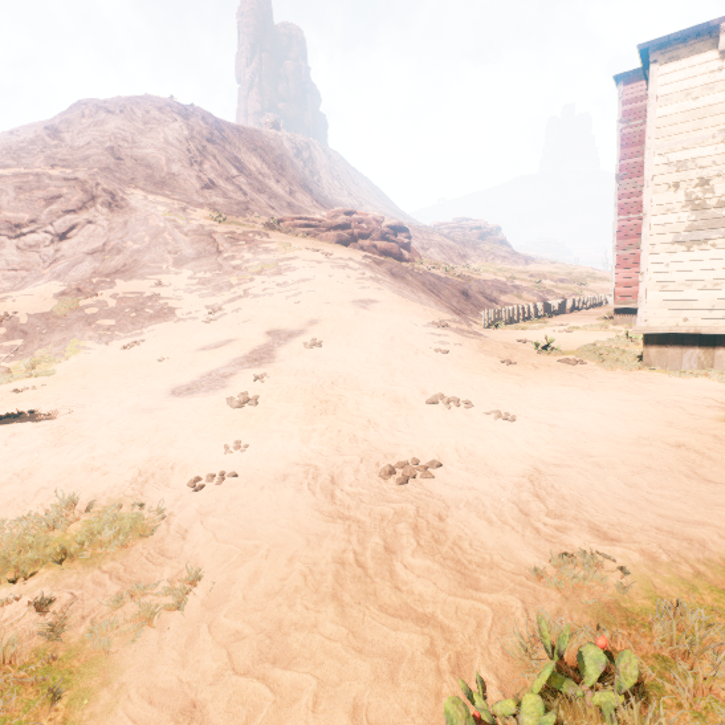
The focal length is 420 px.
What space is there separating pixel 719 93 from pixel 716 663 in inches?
433

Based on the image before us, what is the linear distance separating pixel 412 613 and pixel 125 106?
50409mm

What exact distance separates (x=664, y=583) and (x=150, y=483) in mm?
4998

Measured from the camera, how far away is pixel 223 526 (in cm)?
396

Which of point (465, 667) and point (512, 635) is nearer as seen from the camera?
point (465, 667)

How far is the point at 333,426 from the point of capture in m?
6.68

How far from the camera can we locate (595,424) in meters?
6.36

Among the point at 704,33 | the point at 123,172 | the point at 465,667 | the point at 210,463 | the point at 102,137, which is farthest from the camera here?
the point at 102,137

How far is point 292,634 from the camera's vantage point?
2.66 meters

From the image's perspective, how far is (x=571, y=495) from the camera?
426cm

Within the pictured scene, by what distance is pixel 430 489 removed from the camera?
449cm

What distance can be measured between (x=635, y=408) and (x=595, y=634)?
5.71 meters

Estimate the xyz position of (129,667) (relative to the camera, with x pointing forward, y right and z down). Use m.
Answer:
(2.47, -1.34, 1.75)

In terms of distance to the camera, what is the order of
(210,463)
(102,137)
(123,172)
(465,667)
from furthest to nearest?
(102,137), (123,172), (210,463), (465,667)

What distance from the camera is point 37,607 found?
2.98m

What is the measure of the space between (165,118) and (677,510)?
5012 cm

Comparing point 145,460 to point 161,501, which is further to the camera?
point 145,460

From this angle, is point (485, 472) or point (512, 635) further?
point (485, 472)

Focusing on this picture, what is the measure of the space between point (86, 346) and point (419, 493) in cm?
1500

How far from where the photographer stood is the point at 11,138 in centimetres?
3491

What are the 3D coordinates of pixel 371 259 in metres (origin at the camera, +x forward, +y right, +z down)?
(24.39, 0.55, -5.96)

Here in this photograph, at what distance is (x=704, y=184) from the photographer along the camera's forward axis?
29.3ft

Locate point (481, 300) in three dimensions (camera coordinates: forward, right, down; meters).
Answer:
(30.93, 8.75, -4.56)
